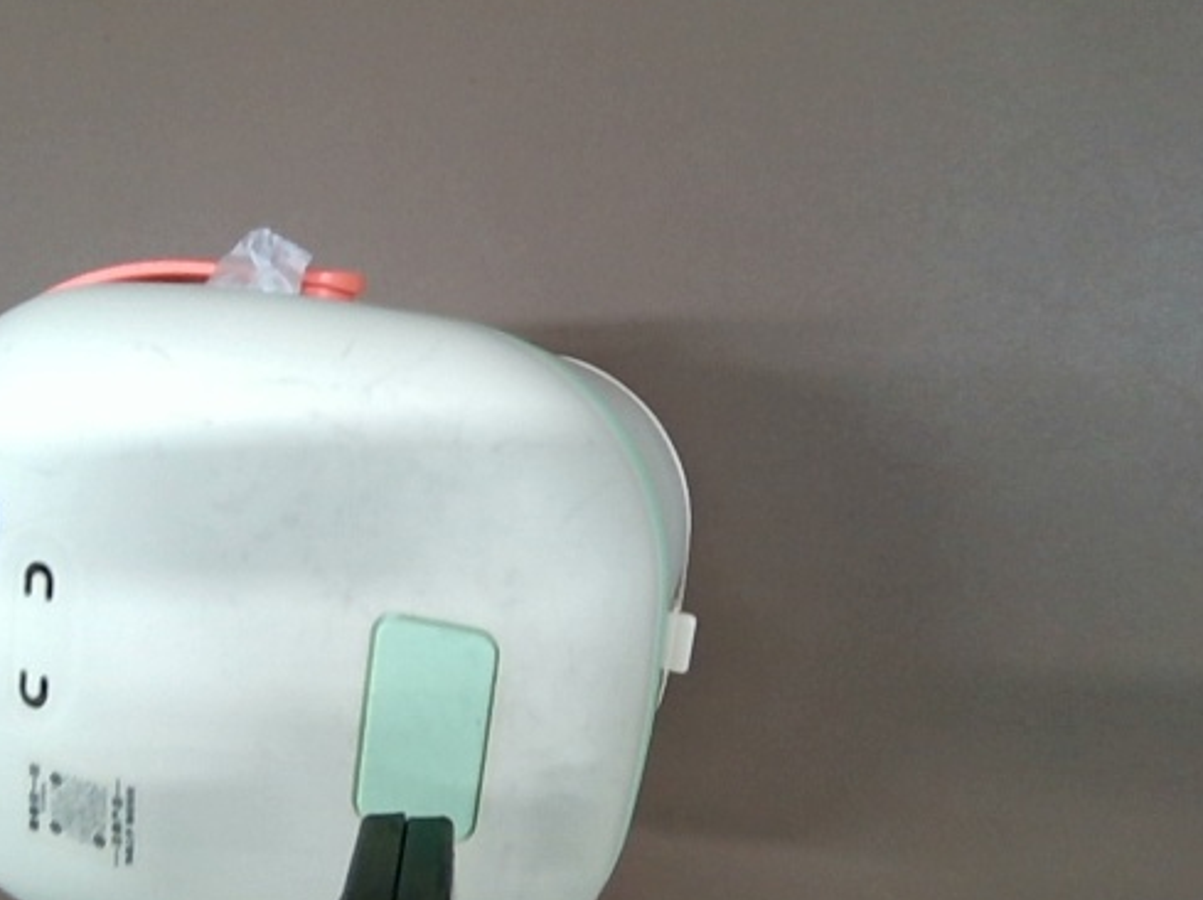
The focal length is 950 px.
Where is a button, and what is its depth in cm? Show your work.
Pixel: (424, 716)
Endpoints: (362, 716), (488, 734)
Size in the image = √((488 - 362)² + (734 - 716)²) = 127 px
True size ≈ 2.6 cm
Depth = focal length · true size / size in the image = 950 · 2.6 / 127 = 19.4 cm
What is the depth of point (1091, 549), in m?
0.31
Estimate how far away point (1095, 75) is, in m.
0.30
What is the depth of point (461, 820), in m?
0.19
